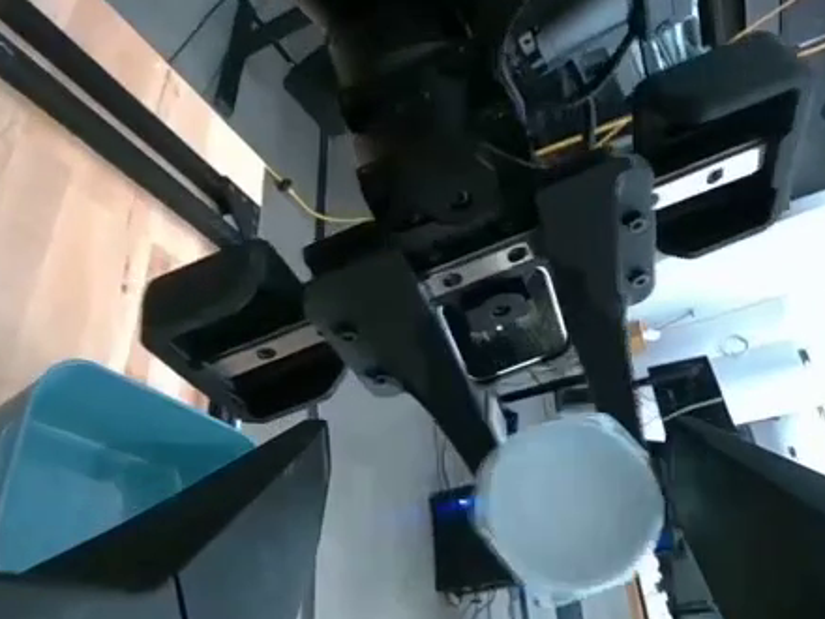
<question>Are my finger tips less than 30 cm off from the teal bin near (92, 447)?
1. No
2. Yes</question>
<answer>1.</answer>
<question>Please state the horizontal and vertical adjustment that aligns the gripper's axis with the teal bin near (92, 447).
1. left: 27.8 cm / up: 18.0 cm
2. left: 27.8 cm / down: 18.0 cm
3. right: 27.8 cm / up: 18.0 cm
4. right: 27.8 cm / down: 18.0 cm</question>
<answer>2.</answer>
